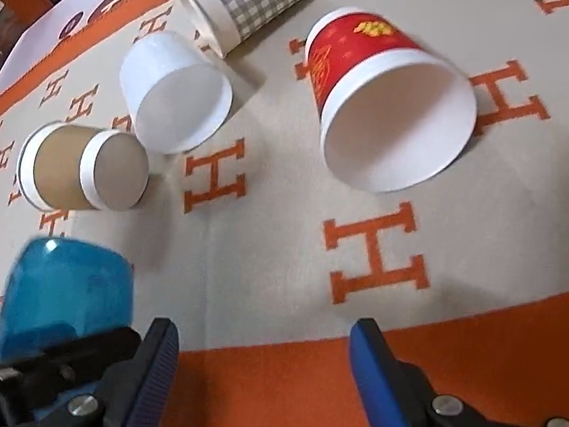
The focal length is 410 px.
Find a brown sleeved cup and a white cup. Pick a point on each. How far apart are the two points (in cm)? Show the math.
Brown sleeved cup: pixel (83, 166), depth ≈ 23.8 cm
White cup: pixel (176, 91), depth ≈ 23.6 cm
Offset across the image ≈ 7.6 cm
Depth offset = 23.8 − 23.6 = 0.2 cm
Straight-line distance = √(offset across the image² + depth offset²) = √(7.6² + 0.2²) = 7.6 cm
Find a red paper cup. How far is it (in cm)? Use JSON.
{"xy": [387, 103], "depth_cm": 16.1}
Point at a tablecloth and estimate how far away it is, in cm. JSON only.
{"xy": [559, 295], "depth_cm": 13.5}
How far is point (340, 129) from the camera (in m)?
0.159
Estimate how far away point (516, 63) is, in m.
0.184
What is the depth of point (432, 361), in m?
0.152
